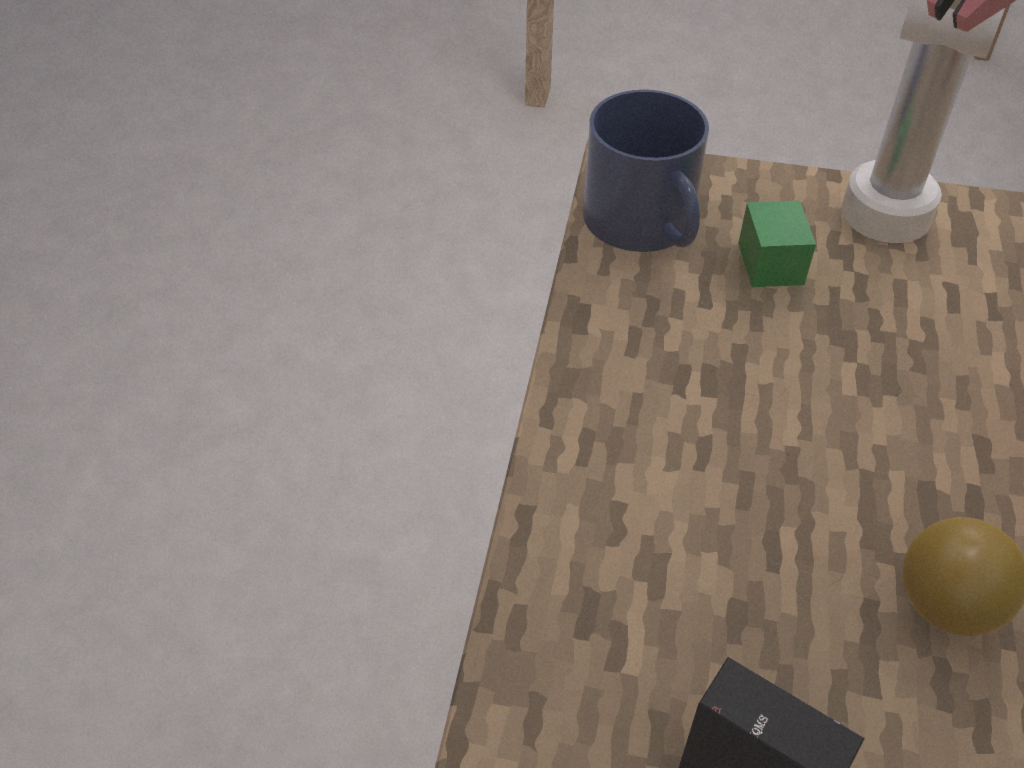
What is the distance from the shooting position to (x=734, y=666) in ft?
1.734

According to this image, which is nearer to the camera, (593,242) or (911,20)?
(911,20)

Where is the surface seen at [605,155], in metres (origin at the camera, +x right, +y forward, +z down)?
(0.069, 0.804, -0.168)

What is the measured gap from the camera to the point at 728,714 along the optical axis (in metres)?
0.512

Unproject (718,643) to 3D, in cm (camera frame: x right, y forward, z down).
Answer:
(11.9, 63.2, 15.0)

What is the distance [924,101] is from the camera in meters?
0.779

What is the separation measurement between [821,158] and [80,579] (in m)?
1.544

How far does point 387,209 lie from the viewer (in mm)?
2042

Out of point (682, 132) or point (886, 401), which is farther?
point (682, 132)

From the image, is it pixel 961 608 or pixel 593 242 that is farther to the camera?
pixel 593 242

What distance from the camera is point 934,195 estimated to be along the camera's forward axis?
848 millimetres

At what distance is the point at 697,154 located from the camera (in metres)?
0.803

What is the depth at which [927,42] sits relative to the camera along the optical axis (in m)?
0.750

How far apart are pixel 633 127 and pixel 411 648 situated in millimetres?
833

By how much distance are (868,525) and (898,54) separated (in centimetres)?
200.2

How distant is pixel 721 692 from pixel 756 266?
384mm

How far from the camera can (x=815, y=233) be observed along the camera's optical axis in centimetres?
87.1
